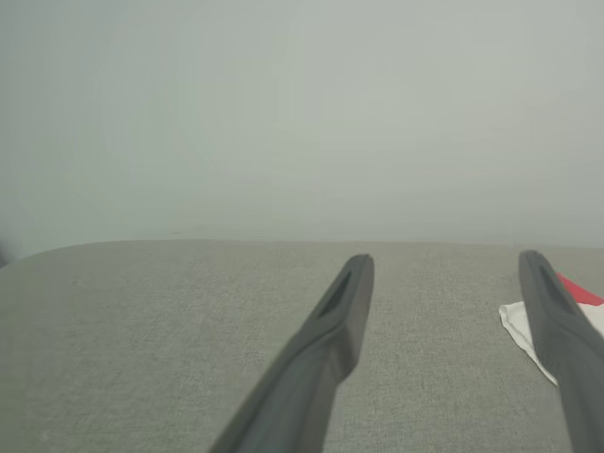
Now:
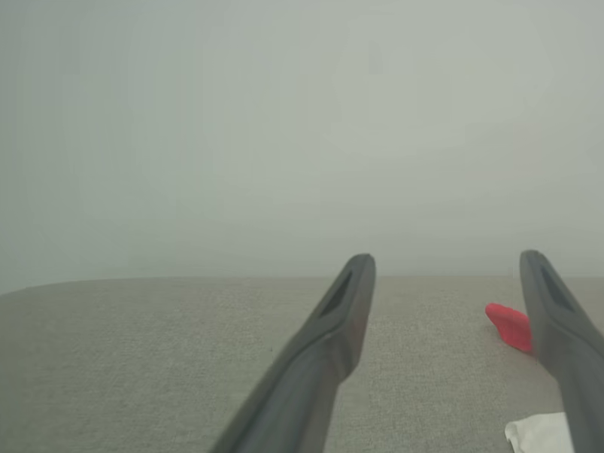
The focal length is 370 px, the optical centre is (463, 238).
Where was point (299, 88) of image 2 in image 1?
[322, 48]
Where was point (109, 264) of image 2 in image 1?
[140, 228]
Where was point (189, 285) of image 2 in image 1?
[217, 246]
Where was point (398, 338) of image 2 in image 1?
[424, 302]
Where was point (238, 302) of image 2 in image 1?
[265, 263]
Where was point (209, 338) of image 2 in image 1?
[237, 297]
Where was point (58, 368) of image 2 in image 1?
[91, 322]
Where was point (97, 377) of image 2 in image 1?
[129, 331]
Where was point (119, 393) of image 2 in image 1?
[150, 347]
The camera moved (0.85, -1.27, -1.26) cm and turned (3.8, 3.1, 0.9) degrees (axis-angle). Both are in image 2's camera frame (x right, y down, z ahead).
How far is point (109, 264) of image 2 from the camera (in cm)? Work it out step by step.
Same point in image 1: (140, 228)
Lens distortion: too large to triangulate
Depth by eye ≈ 57.5 cm
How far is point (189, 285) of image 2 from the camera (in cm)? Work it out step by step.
Same point in image 1: (217, 246)
Lens distortion: too large to triangulate
Depth by eye ≈ 40.7 cm
